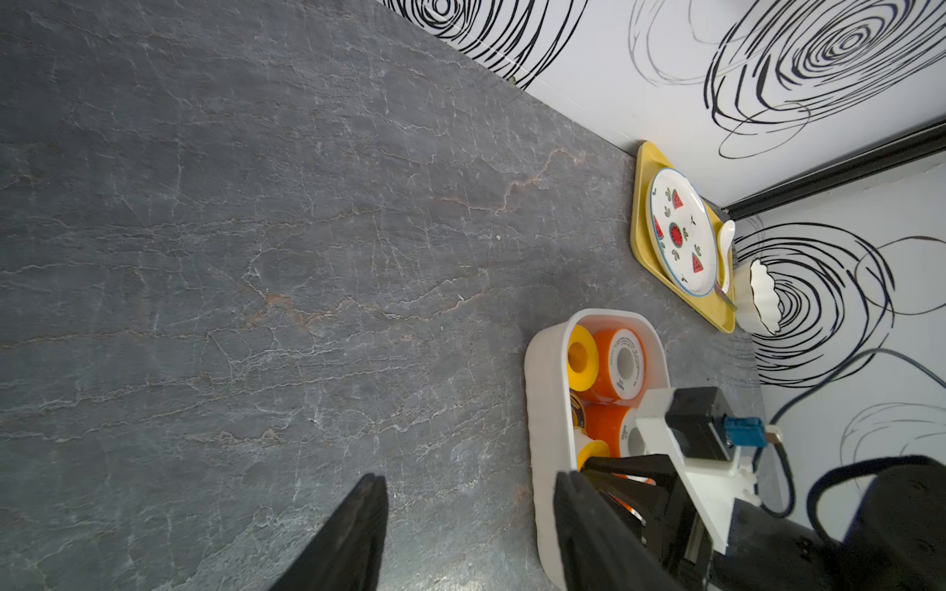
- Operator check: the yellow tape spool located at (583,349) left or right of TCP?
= right
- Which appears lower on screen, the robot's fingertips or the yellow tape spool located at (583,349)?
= the robot's fingertips
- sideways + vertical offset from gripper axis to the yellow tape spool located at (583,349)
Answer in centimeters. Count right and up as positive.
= (11.1, -10.1)
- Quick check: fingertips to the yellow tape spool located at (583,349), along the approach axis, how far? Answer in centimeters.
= 20.7
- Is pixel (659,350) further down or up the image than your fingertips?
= up
